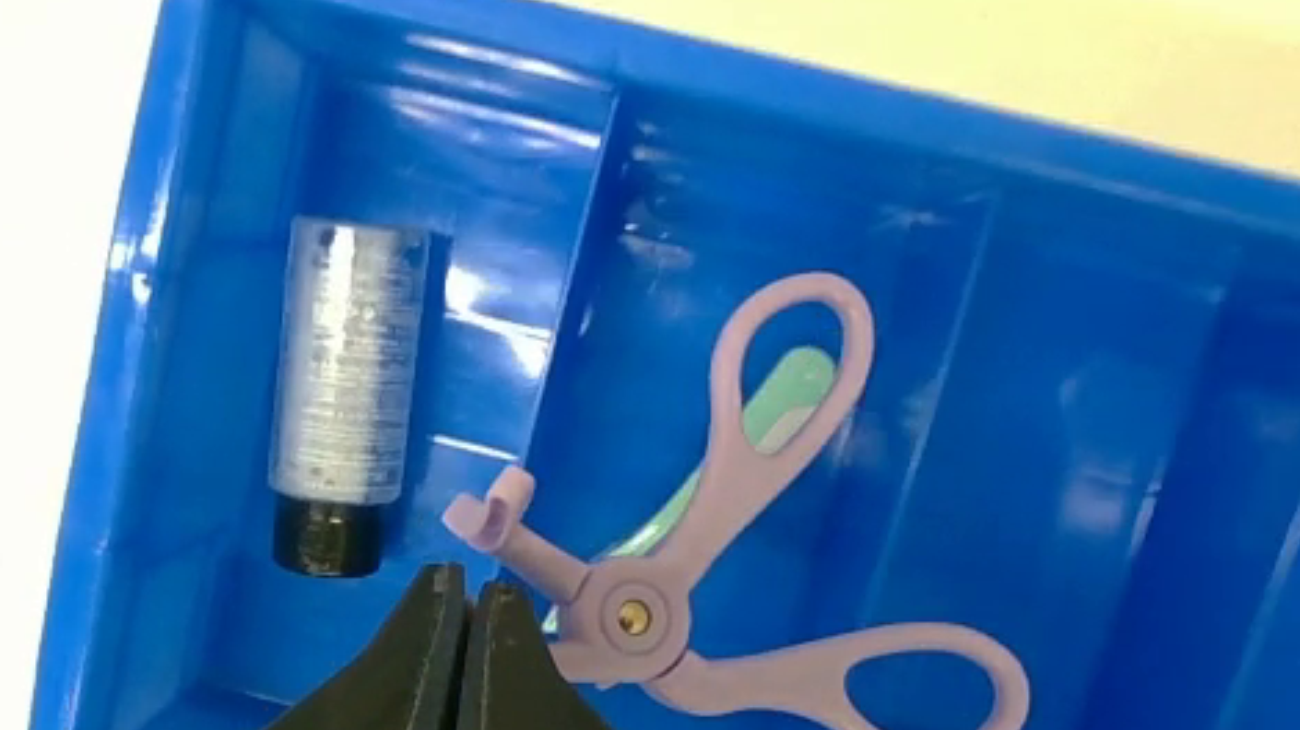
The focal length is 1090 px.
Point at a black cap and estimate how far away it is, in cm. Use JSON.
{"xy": [325, 537], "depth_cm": 27.8}
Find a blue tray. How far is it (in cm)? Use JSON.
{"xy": [1116, 454], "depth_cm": 28.7}
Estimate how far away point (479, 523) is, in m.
0.17
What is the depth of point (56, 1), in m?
0.30
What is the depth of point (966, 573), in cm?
29.5
